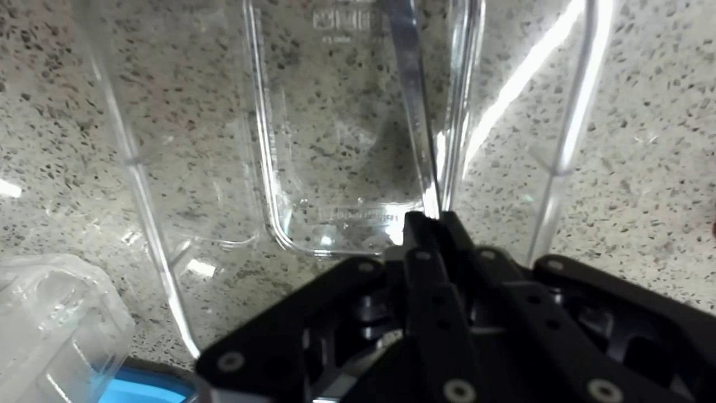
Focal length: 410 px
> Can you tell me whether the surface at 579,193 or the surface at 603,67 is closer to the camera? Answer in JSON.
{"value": "surface at 603,67"}
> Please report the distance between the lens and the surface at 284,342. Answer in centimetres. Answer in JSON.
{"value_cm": 9.1}
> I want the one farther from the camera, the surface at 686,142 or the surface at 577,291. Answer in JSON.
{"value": "surface at 686,142"}
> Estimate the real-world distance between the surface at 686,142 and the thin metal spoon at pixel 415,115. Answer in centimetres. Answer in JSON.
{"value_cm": 12.7}
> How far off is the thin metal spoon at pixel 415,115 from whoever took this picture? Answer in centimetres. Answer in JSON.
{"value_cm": 19.2}
